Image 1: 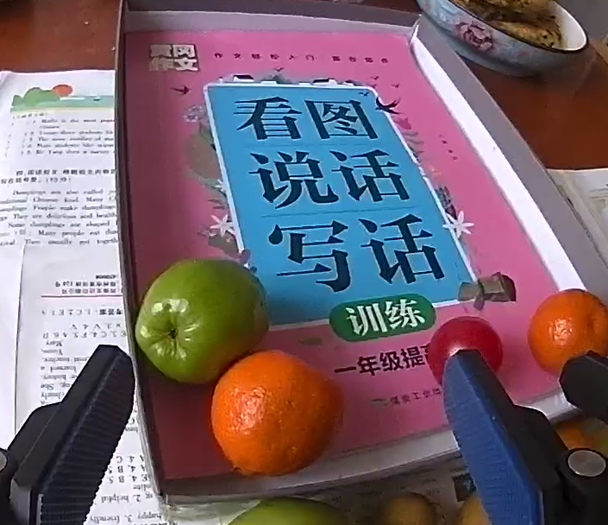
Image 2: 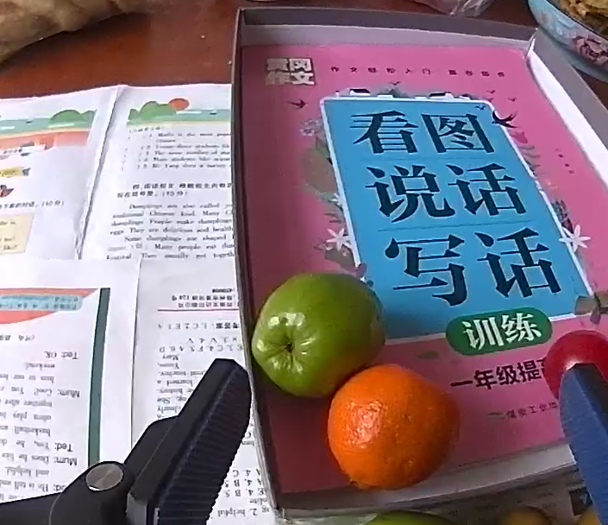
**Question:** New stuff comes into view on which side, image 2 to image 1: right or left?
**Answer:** right

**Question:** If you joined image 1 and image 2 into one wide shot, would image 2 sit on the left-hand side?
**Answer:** yes

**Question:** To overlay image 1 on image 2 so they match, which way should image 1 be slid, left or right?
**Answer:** right

